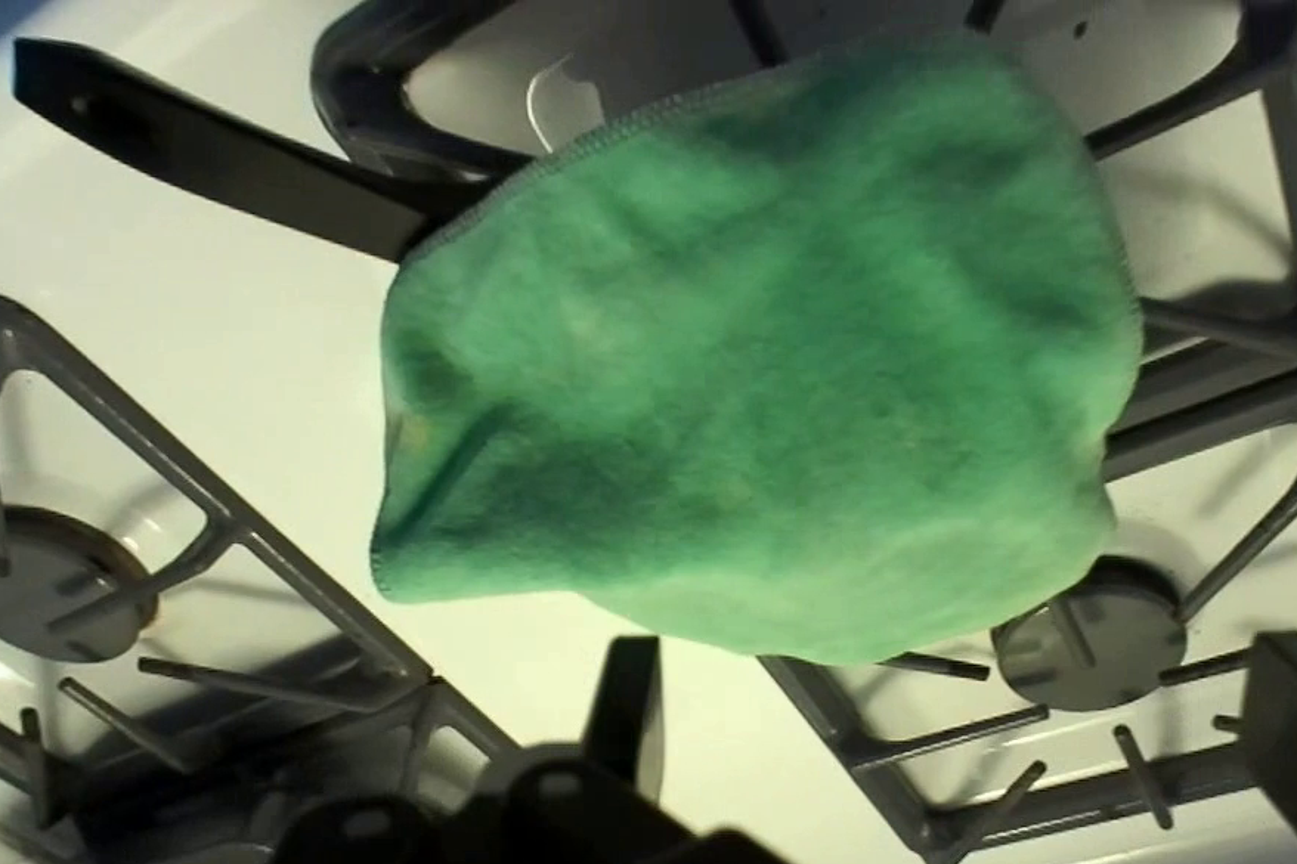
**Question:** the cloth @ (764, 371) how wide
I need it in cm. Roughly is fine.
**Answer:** 17cm.

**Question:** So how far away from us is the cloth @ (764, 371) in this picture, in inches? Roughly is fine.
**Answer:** 9in.

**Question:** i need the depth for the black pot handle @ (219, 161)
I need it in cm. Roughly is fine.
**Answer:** 25cm.

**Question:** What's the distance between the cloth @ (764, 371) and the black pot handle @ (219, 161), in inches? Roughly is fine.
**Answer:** 5in.

